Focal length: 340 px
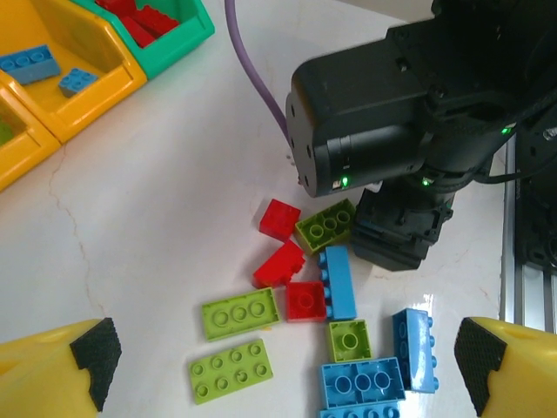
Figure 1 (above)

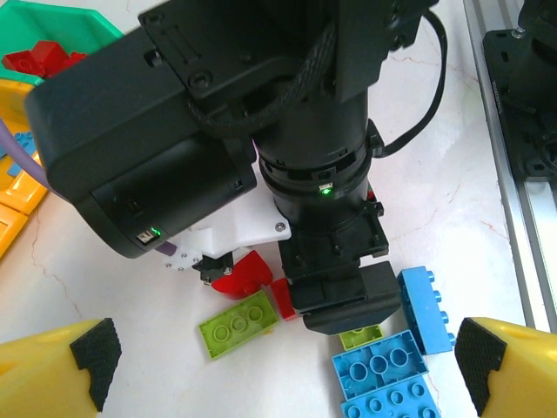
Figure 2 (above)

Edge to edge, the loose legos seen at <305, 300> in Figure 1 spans 3cm.
